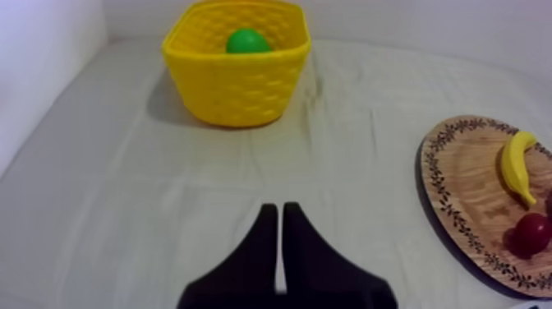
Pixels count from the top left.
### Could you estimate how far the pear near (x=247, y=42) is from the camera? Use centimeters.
Around 49.1 cm.

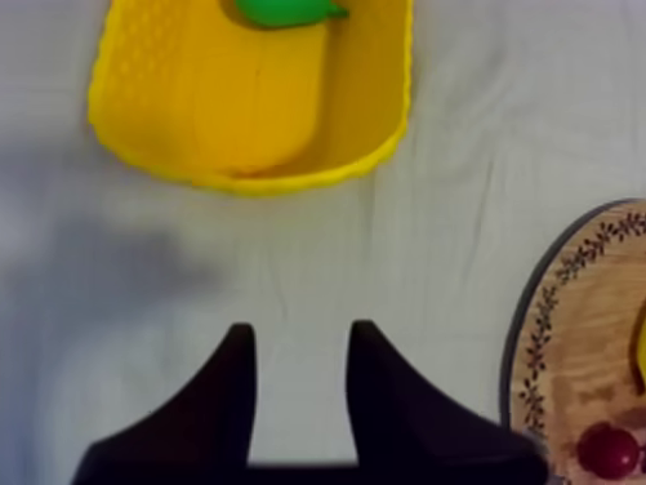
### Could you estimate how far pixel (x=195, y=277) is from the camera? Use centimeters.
Around 38.0 cm.

